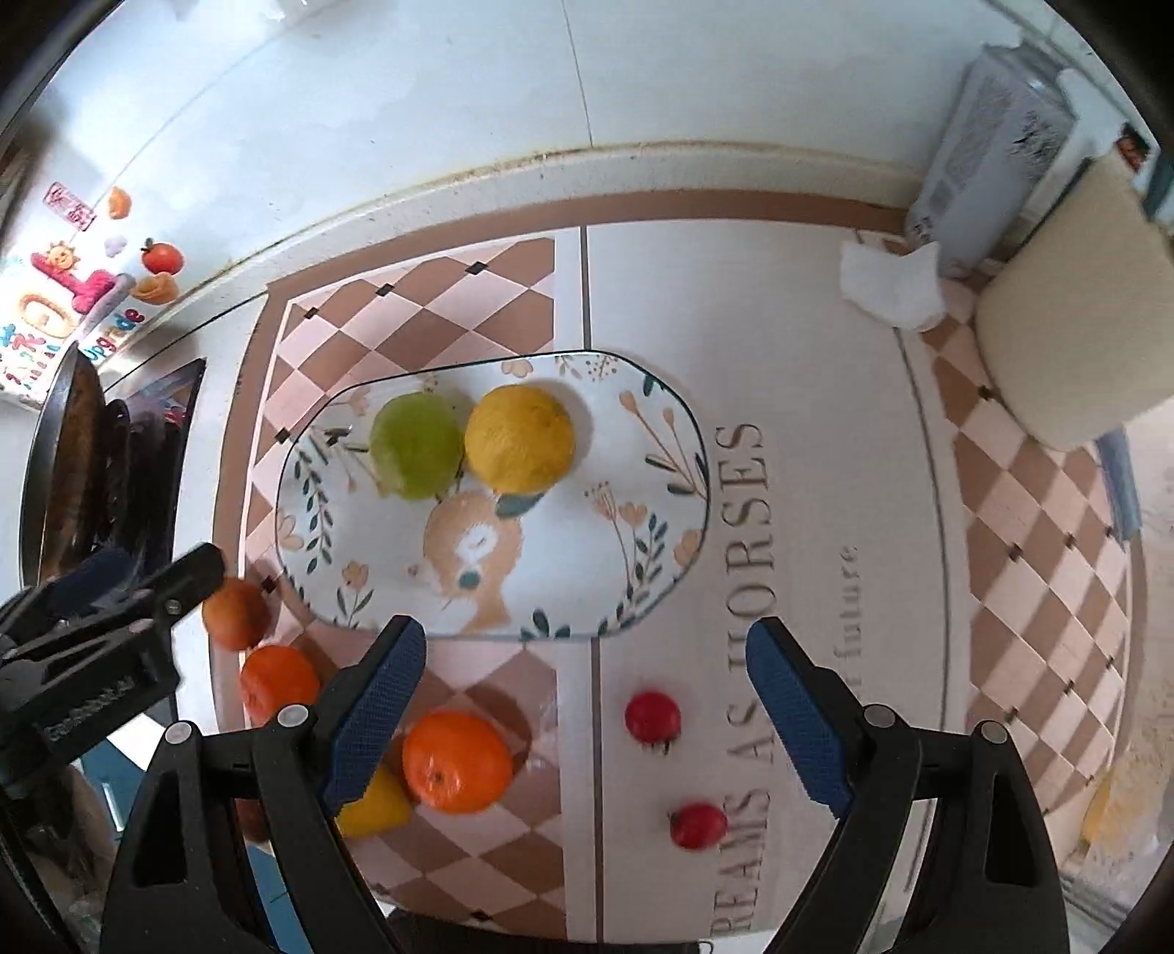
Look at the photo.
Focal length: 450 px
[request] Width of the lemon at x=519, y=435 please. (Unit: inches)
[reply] I'd put it at 2.2 inches.
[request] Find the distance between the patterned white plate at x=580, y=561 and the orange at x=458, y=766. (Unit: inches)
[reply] It's about 5.1 inches.
